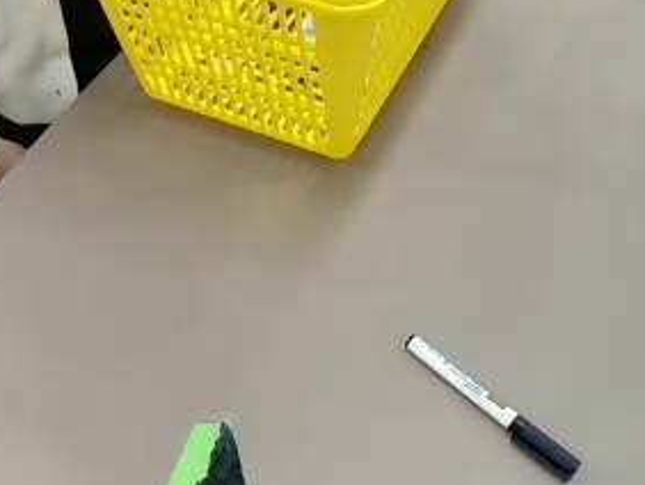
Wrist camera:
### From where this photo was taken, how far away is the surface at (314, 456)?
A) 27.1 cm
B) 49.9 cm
B) 49.9 cm

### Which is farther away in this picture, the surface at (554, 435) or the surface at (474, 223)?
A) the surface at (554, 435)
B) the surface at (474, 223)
B) the surface at (474, 223)

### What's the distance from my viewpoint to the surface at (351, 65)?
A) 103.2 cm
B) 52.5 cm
B) 52.5 cm

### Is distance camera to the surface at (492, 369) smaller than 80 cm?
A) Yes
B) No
A) Yes

